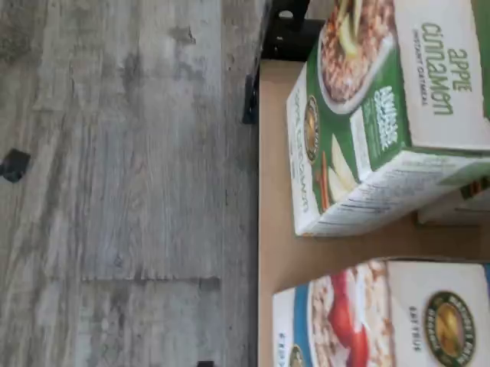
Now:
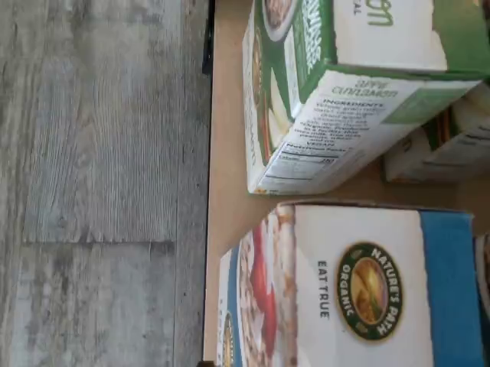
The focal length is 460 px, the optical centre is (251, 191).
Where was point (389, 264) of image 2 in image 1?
[463, 308]
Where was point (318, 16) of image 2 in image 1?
[392, 107]
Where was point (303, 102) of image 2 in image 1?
[374, 171]
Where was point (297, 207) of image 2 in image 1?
[389, 263]
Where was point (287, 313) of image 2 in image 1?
[386, 348]
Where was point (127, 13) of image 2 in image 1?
[173, 70]
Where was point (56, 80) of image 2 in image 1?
[111, 131]
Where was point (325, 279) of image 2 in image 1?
[416, 321]
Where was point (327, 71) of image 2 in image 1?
[402, 151]
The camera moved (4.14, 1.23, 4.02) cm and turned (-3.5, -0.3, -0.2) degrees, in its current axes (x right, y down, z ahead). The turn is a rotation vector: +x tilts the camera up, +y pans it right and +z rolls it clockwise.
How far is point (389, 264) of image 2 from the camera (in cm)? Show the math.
In image 1: (463, 308)
Lens distortion: small
Without the rotation = (463, 308) rotated by (3.5, 0.3, 0.2) degrees = (463, 279)
Shift in x = 463 - 389 = 74 px
Pixels from centre = 463 - 251 = 212 px
Depth = (focal length * move right - pixels from centre * move ahead) / shift = (460 * 4.14 - 212 * 4.02) / 74 = (1904.4 - 852.24) / 74 = 1052.16 / 74 = 14.2 cm
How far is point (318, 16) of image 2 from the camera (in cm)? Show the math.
In image 1: (392, 107)
Lens distortion: small
Without the rotation = (392, 107) rotated by (3.5, 0.3, 0.2) degrees = (397, 78)
Shift in x = 397 - 318 = 79 px
Pixels from centre = 397 - 251 = 146 px
Depth = (focal length * move right - pixels from centre * move ahead) / shift = (460 * 4.14 - 146 * 4.02) / 79 = (1904.4 - 586.92) / 79 = 1317.48 / 79 = 16.7 cm
